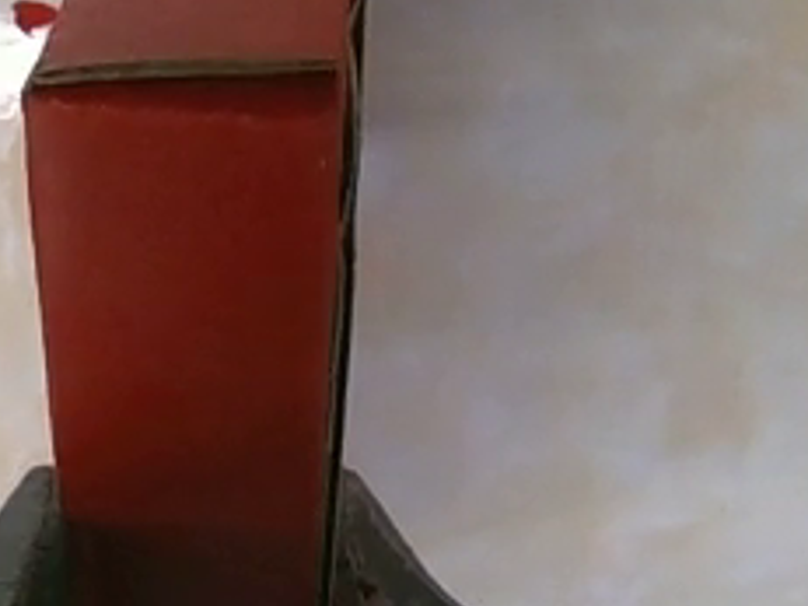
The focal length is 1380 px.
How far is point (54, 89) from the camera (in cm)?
10.1
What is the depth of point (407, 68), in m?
0.189
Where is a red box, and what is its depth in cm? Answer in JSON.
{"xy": [194, 78], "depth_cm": 10.0}
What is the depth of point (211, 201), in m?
0.103
